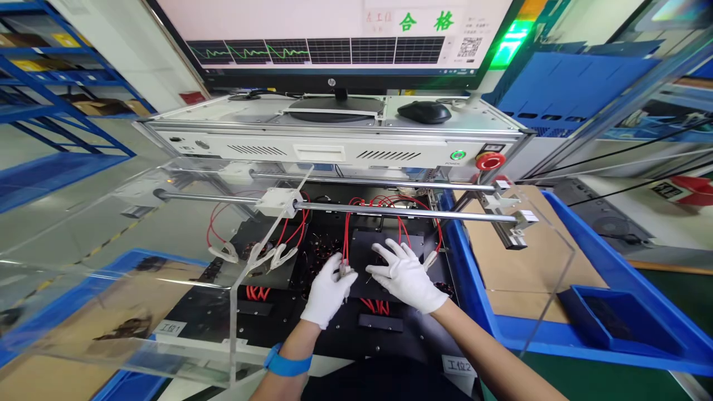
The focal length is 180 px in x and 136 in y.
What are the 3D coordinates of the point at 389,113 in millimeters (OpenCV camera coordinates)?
(60, -239, 348)

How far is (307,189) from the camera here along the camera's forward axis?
2.476ft

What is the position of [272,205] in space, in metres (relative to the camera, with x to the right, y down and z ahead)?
(-0.133, 0.002, 0.267)

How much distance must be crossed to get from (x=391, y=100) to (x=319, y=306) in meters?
0.589

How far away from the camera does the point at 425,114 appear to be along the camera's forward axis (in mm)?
293

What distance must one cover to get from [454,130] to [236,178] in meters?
0.409

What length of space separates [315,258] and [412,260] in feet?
0.916

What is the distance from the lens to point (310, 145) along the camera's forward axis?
30.6 cm

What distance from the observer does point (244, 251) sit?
1.402ft

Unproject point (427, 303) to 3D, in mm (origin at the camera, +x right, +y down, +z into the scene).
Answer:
(106, 208, 277)

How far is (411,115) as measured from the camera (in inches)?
12.52

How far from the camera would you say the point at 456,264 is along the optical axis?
0.484 m

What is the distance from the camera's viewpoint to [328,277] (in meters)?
0.319

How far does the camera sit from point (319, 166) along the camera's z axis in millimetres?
920

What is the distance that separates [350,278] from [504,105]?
82.5cm

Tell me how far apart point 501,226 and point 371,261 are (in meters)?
0.263

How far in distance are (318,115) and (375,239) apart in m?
0.372

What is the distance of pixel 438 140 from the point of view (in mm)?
289

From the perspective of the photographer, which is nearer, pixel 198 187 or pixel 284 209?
pixel 284 209
